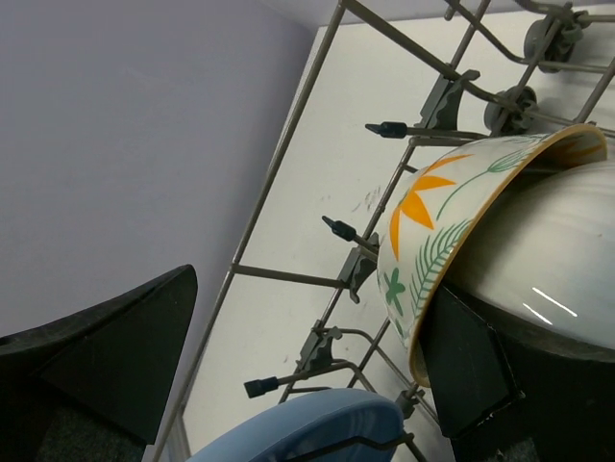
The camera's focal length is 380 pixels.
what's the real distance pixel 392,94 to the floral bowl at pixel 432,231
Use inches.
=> Approx. 10.9 in
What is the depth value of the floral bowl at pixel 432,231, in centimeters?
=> Approx. 11.3 cm
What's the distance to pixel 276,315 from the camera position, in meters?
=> Approx. 0.465 m
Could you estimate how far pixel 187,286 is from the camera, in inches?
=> Approx. 5.6 in
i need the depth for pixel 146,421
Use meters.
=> Approx. 0.108 m
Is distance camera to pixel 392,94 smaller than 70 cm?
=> Yep
